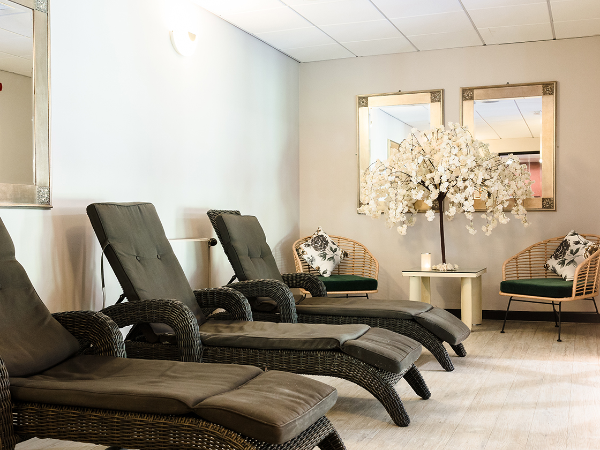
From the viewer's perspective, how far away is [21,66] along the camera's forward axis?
381cm

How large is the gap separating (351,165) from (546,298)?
252 centimetres

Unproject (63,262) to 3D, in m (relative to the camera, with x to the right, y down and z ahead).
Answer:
(-1.38, 0.22, 4.10)

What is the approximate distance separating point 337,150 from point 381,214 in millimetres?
893

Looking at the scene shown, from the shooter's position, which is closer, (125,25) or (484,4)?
(125,25)

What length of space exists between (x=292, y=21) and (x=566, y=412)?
3.95 m

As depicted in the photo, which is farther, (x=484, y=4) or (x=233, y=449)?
(x=484, y=4)

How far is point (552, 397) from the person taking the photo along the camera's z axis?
3.80m

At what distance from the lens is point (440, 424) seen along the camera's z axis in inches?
131

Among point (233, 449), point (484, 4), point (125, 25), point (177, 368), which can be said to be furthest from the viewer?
point (484, 4)

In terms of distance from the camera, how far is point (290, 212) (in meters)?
7.35

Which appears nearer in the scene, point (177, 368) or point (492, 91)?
point (177, 368)

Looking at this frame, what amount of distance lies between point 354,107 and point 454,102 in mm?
1028

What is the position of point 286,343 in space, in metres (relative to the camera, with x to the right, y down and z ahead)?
(-0.07, 0.58, 3.44)

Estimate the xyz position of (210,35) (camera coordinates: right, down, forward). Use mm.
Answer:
(-728, -1548, 5775)

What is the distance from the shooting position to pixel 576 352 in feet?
16.9

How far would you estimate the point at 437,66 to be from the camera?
279 inches

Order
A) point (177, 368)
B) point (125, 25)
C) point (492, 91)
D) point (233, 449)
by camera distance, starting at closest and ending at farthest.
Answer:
point (233, 449), point (177, 368), point (125, 25), point (492, 91)

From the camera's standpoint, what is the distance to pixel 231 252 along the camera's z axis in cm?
498

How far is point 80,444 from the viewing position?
309cm

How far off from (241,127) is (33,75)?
2.57 m

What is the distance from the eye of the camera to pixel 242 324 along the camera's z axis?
388 cm

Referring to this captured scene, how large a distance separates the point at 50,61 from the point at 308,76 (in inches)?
155
